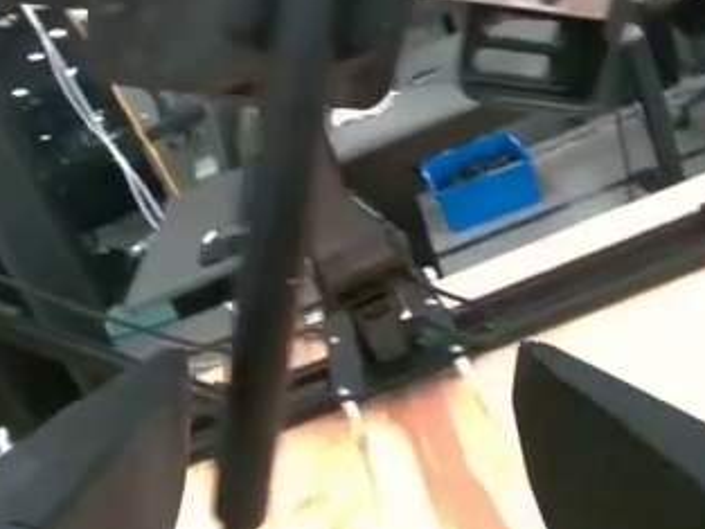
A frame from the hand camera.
Q1. Quick one: the point at (305, 25) nearer the lens than the point at (480, 311)? (yes/no)
A1. Yes

Q2. Need depth of the held pen at (273, 226) from the camera. Use cm.
A2. About 10.0 centimetres

Q3. how far away is the point at (271, 230) from the camera in this shot
Use cm.
A3. About 10.0 centimetres

Q4. What's the difference between how far the point at (19, 255) is and how far the point at (149, 320) is from the camera? Use cm.
A4. About 181.8 centimetres

